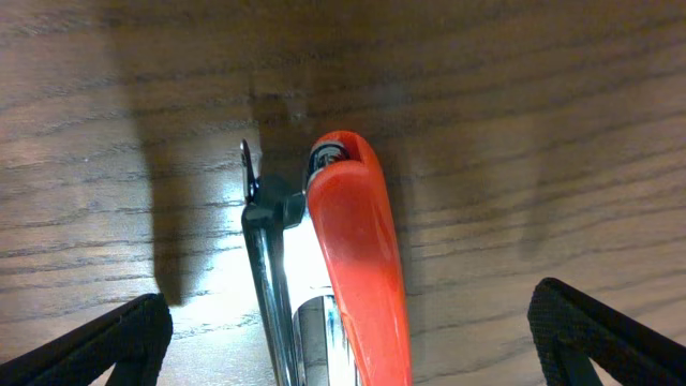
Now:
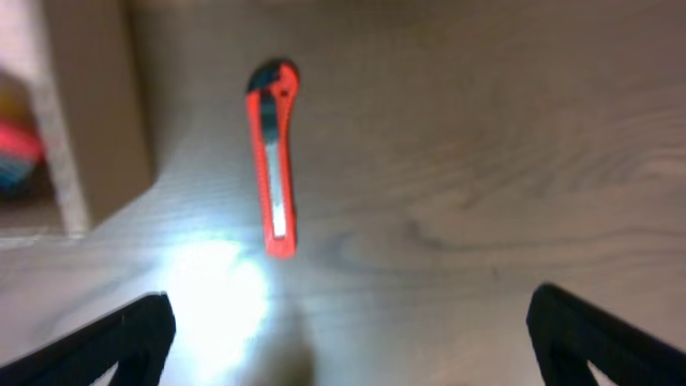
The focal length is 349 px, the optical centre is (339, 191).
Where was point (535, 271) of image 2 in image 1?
out of view
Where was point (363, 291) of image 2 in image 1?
out of view
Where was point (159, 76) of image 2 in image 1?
out of view
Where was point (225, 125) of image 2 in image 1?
out of view
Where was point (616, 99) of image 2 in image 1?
out of view
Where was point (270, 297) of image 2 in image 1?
out of view
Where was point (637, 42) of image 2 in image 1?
out of view
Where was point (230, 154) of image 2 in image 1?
out of view
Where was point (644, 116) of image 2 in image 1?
out of view
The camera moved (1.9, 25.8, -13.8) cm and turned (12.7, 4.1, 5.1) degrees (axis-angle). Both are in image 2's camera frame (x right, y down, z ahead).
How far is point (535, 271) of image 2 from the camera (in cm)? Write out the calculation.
In image 1: out of view, so can't triangulate
Estimated depth ≈ 34.2 cm
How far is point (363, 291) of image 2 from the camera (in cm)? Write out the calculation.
In image 1: out of view, so can't triangulate
Estimated depth ≈ 31.5 cm
